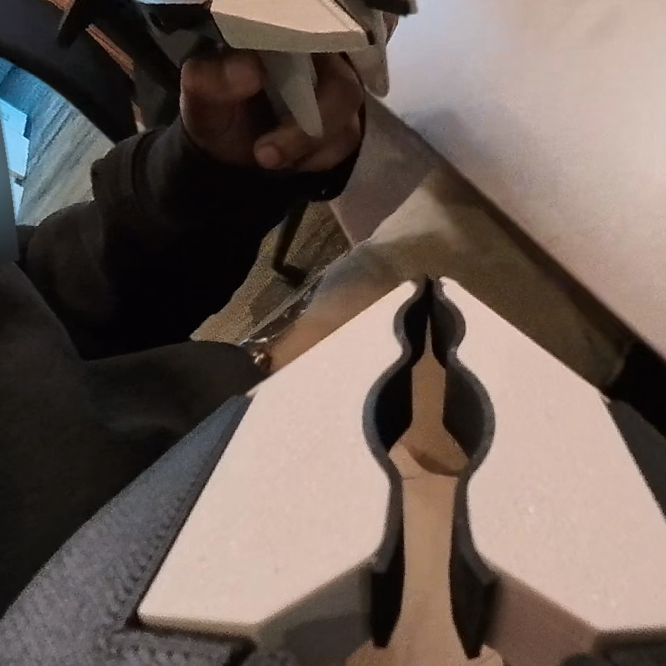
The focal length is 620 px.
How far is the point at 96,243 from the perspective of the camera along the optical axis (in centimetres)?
39.2

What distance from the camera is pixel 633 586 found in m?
0.063

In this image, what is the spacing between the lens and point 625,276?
7.10 inches

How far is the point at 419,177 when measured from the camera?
1.028ft

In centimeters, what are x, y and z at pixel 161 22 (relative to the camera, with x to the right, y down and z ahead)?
(-6.1, -11.7, 24.9)

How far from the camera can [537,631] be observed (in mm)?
66

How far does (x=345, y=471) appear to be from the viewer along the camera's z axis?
83 mm

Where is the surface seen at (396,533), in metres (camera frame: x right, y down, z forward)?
(0.008, 0.024, 0.074)

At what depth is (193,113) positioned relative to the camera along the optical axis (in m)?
0.287

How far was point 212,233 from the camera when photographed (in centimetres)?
36.2

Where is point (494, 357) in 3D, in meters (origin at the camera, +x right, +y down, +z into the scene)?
(0.028, 0.004, 0.101)

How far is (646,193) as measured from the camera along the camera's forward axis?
0.187 meters
